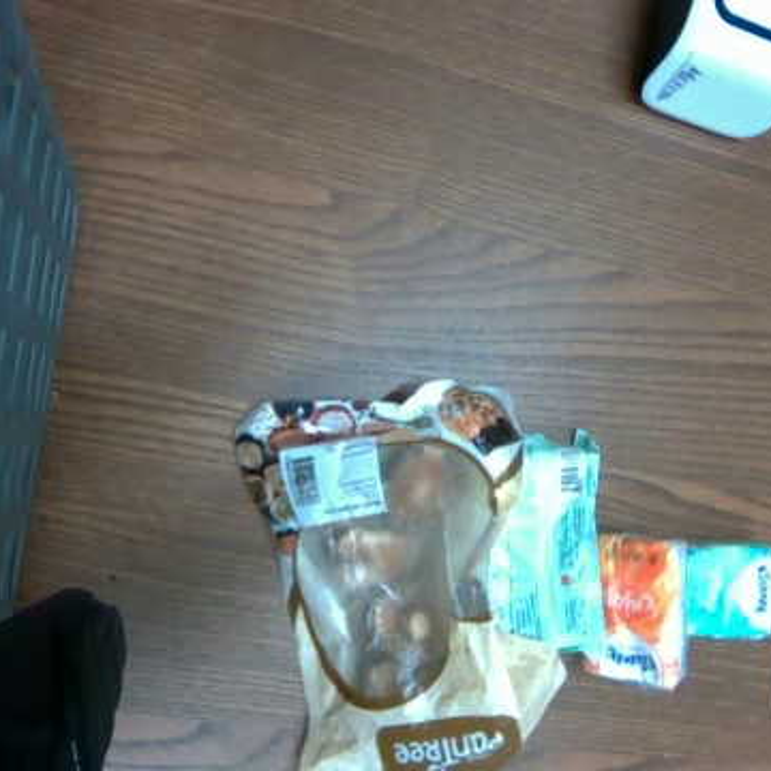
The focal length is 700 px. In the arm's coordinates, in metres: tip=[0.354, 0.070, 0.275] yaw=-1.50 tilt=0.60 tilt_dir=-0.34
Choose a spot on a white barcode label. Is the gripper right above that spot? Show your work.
White barcode label: at (335, 485)
Where the gripper would land: (305, 502)
Offset right in the picture ≈ 0.014 m
Offset up in the picture ≈ 0.008 m
Picture right, in the arm's axes = (cos(yaw), sin(yaw)) = (cos(-1.50), sin(-1.50)) = (0.071, -0.997)
Picture up, in the arm's axes = (-sin(yaw), cos(yaw)) = (0.997, 0.071)
Move = offset right * picture right + offset up * picture up = 0.014 * (0.071, -0.997) + 0.008 * (0.997, 0.071) = (0.009, -0.013) m
New position = tip + move = (0.354, 0.070) + (0.009, -0.013) = (0.363, 0.057) m
Distance to move = sqrt(0.009^2 + (-0.013)^2) = 0.016 m
Lined up (within 0.02 m)? 0.016 < 0.02, so yes
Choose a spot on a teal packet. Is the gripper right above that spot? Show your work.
Teal packet: at (729, 581)
Where the gripper would land: (305, 502)
Offset right in the picture ≈ 0.241 m
Offset up in the picture ≈ -0.049 m
Picture right, in the arm's axes = (cos(yaw), sin(yaw)) = (cos(-1.50), sin(-1.50)) = (0.071, -0.997)
Picture up, in the arm's axes = (-sin(yaw), cos(yaw)) = (0.997, 0.071)
Move = offset right * picture right + offset up * picture up = 0.241 * (0.071, -0.997) + (-0.049) * (0.997, 0.071) = (-0.032, -0.244) m
New position = tip + move = (0.354, 0.070) + (-0.032, -0.244) = (0.322, -0.174) m
Distance to move = sqrt((-0.032)^2 + (-0.244)^2) = 0.246 m
Lined up (within 0.02 m)? 0.246 >= 0.02, so no
